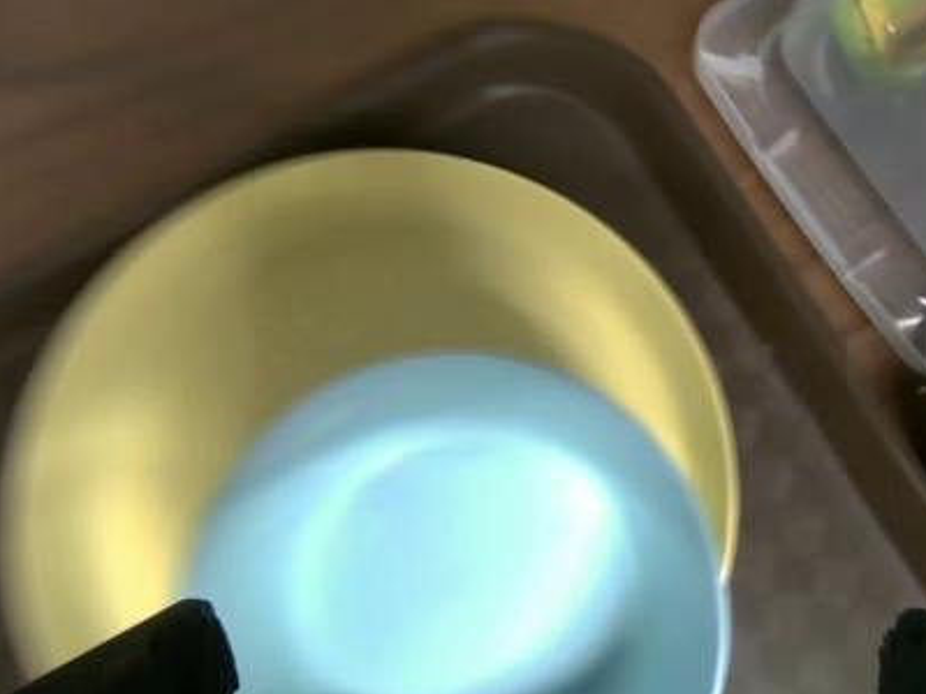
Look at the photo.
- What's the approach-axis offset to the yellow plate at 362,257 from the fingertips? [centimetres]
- It's 14.0 cm.
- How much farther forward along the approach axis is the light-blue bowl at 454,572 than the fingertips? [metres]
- Around 0.094 m to go.
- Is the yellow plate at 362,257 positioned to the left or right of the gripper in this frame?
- Looks like left.
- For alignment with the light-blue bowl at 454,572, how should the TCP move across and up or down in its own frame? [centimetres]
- Aligning the claw with the light-blue bowl at 454,572 in the gripper frame takes 2.8 cm left and 6.9 cm down.
